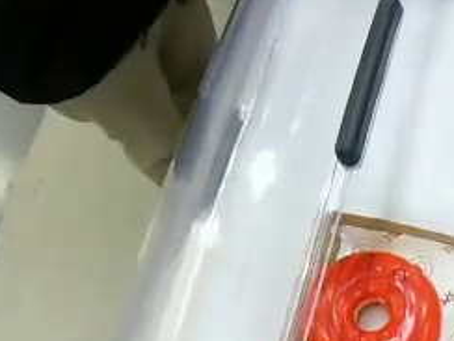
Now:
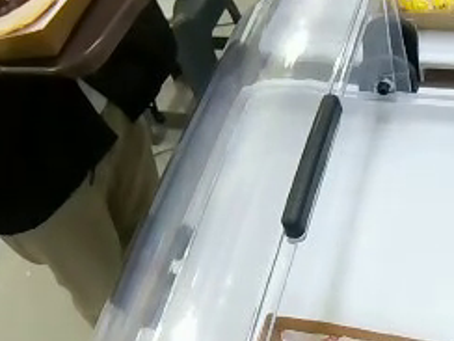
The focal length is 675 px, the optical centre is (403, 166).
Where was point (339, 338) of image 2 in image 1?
[399, 235]
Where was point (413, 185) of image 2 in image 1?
out of view
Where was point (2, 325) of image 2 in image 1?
[61, 175]
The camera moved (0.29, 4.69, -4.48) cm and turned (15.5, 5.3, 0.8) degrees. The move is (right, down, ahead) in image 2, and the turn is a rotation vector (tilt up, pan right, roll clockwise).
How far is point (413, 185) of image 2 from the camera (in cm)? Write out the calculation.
In image 1: out of view, so can't triangulate
Estimated depth ≈ 58.8 cm
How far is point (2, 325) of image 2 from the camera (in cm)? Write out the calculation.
In image 1: (61, 175)
Lens distortion: too large to triangulate
Estimated depth ≈ 152.9 cm
